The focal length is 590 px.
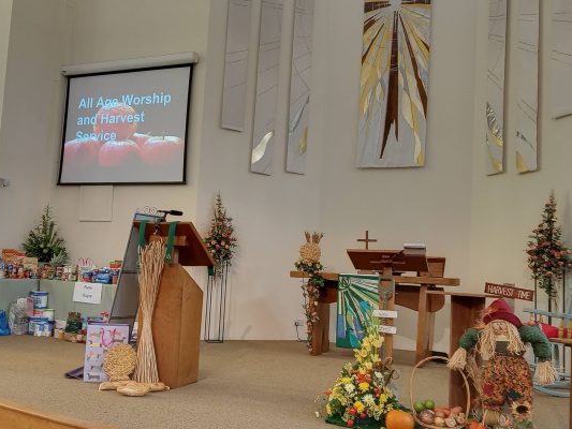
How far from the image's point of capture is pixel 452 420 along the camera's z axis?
11.1 ft

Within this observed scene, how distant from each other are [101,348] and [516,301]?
4905 millimetres

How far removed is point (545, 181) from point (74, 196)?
6.01 meters

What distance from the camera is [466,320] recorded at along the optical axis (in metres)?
4.35

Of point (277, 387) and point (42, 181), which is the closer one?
point (277, 387)

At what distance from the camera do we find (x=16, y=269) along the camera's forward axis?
22.8ft

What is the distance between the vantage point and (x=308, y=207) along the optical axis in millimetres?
8284

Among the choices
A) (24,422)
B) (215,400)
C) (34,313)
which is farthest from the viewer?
(34,313)

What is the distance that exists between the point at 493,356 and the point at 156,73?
19.4ft

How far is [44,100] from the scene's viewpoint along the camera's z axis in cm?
818

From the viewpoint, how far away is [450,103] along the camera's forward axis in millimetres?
7993

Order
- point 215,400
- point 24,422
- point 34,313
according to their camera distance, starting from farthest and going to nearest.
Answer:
1. point 34,313
2. point 215,400
3. point 24,422

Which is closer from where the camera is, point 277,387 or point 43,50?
point 277,387

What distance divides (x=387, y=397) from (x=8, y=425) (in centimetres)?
215

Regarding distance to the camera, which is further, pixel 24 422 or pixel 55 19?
pixel 55 19

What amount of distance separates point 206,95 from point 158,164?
1.08 m

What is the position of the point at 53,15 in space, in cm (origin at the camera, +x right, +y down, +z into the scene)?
(-328, -280, 822)

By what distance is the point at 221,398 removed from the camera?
410cm

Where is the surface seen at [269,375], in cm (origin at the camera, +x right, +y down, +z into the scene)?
(-14, 142, 519)

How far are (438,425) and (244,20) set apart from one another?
235 inches

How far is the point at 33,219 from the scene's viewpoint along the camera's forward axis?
803cm

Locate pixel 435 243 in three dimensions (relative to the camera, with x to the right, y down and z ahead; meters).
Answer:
(1.98, 0.39, 7.90)

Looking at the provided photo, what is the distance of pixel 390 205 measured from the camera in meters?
8.11
